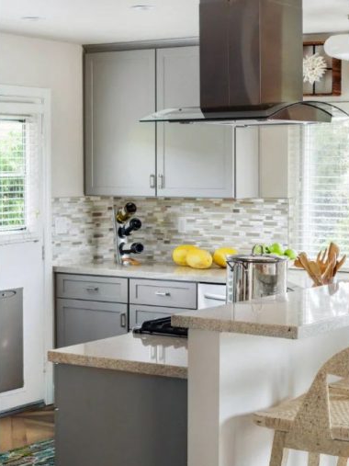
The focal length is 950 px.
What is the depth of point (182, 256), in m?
6.391
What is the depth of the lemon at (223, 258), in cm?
619.5
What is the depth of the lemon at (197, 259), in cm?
621.5
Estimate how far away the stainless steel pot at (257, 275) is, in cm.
353.3
